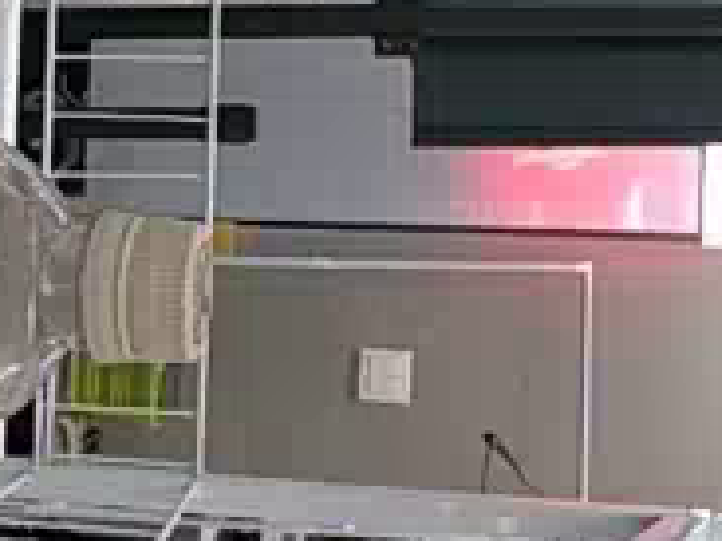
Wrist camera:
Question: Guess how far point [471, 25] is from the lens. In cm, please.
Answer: 129.4

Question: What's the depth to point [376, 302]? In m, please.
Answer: 2.032

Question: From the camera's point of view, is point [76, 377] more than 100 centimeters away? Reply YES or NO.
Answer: YES

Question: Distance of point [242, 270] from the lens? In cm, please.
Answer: 205.3

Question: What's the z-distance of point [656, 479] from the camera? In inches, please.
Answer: 79.3

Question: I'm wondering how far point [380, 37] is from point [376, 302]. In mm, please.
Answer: 841

